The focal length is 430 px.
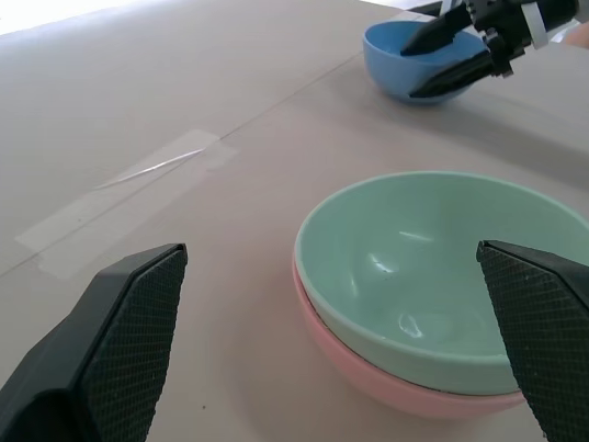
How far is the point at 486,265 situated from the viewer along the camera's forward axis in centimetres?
10.1

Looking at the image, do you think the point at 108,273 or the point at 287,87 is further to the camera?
the point at 287,87

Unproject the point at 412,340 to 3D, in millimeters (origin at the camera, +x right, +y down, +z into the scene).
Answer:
(64, 64, 233)

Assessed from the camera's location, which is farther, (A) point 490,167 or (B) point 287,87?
(B) point 287,87

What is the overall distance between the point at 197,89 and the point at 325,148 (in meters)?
0.186

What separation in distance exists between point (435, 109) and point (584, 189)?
6.47 inches

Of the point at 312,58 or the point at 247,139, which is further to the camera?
the point at 312,58

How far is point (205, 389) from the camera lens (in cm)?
21.3

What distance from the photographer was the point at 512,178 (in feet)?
1.185

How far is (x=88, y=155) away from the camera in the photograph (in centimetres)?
37.7

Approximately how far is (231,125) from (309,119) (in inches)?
3.07

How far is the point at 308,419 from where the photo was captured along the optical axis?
202 millimetres

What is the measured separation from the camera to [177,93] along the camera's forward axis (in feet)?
1.566

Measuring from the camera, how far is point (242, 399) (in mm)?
210

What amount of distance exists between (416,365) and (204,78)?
445mm

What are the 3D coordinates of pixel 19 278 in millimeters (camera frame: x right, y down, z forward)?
(-172, 36, 267)

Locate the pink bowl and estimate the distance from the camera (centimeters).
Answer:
[410, 395], 16.9 centimeters

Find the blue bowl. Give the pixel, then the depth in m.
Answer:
[417, 61], 0.410 m

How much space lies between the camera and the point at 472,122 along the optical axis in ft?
1.433
